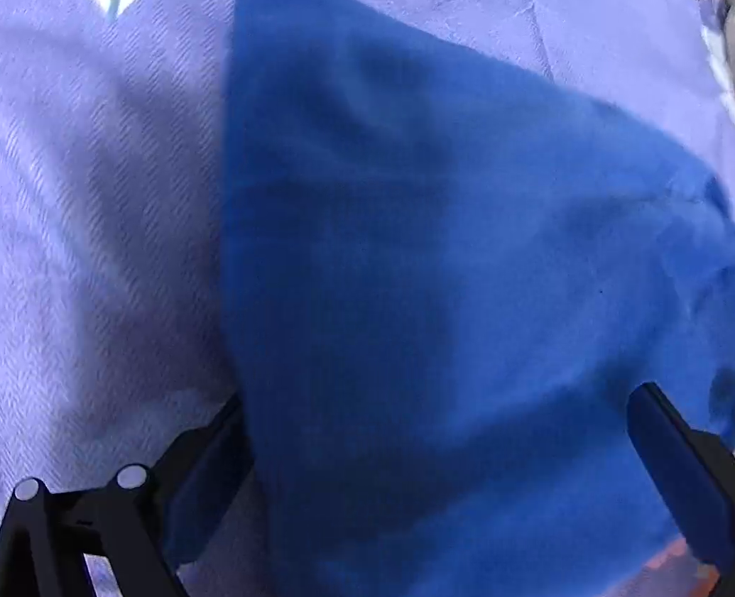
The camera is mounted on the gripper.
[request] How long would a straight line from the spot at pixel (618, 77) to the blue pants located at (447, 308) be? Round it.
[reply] 23 cm.
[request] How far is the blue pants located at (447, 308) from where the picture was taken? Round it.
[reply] 10 cm.
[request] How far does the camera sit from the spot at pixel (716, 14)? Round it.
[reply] 38 cm.
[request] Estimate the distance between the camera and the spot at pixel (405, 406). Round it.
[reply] 10 cm.
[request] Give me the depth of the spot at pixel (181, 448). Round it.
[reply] 8 cm.
